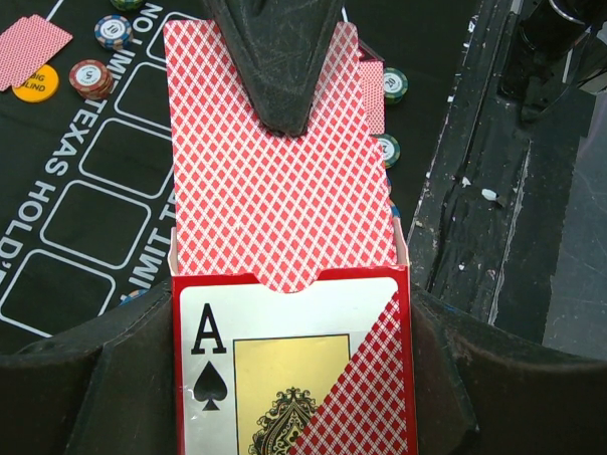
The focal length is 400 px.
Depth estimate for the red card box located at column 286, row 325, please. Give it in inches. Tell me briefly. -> 4.1 inches.
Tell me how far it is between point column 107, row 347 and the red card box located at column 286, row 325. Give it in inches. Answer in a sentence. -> My estimate is 1.7 inches.
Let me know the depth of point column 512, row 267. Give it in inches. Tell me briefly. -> Roughly 16.2 inches from the viewpoint.
